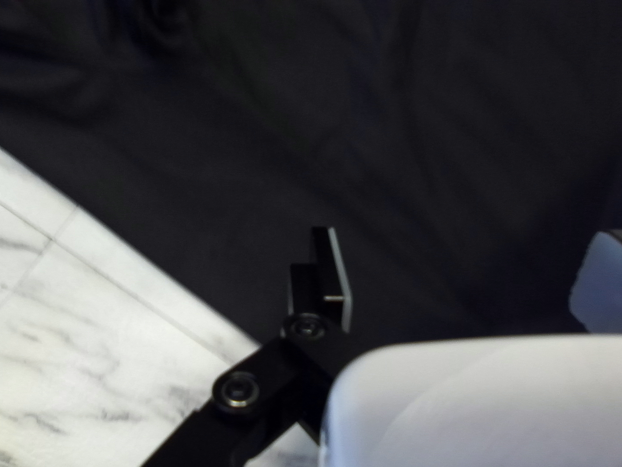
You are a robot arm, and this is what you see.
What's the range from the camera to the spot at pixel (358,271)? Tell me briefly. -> The distance between the lens and the spot at pixel (358,271) is 13.0 in.
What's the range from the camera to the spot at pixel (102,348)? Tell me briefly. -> The distance between the lens and the spot at pixel (102,348) is 12.5 in.
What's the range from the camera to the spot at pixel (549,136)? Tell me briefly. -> The distance between the lens and the spot at pixel (549,136) is 12.7 in.
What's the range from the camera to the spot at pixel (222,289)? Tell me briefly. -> The distance between the lens and the spot at pixel (222,289) is 12.4 in.
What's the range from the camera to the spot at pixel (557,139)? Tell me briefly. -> The distance between the lens and the spot at pixel (557,139) is 12.8 in.
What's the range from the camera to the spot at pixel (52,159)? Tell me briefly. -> The distance between the lens and the spot at pixel (52,159) is 10.3 in.
